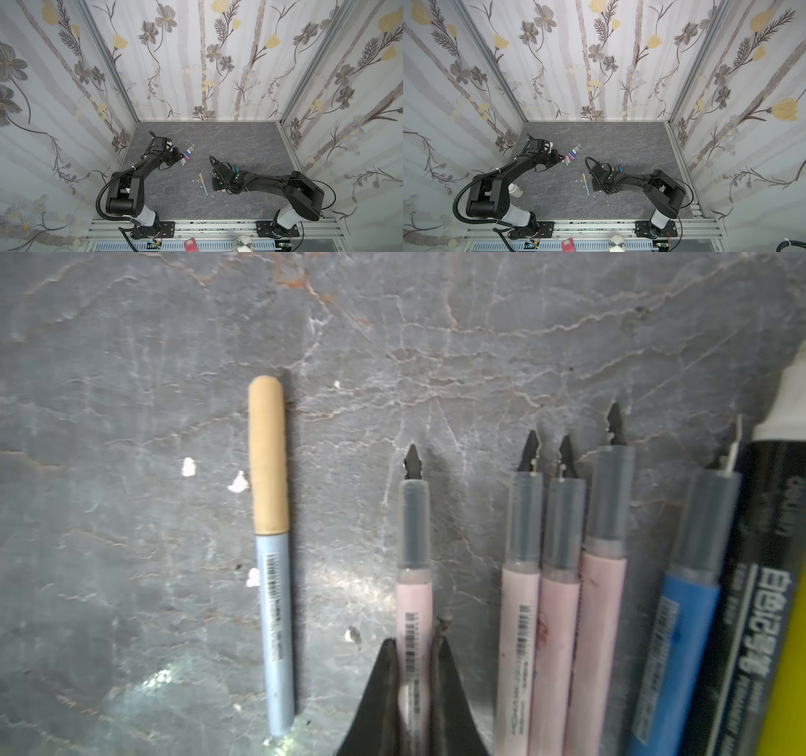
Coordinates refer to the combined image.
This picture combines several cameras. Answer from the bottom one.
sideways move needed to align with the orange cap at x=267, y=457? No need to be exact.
6 cm to the left.

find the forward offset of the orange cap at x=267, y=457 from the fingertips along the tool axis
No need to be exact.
~4 cm.

